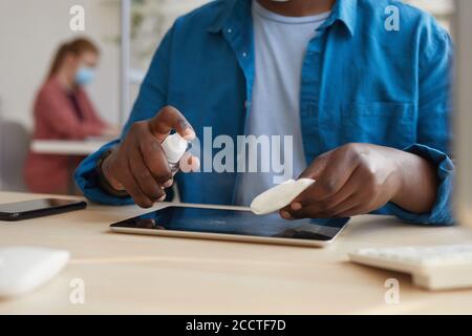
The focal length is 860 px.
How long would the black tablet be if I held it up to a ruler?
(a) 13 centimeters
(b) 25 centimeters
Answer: b
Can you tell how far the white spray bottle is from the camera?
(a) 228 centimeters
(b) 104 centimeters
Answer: b
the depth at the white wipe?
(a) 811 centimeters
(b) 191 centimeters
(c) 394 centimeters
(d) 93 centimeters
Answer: d
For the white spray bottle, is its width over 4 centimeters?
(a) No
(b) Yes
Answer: a
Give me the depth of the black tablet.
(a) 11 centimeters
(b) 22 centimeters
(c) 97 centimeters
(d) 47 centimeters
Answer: c
